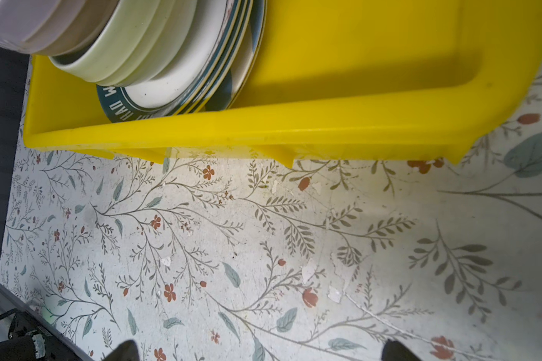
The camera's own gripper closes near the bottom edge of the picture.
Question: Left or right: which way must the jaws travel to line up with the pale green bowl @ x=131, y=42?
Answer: left

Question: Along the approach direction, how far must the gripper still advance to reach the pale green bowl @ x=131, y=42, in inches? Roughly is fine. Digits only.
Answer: 6

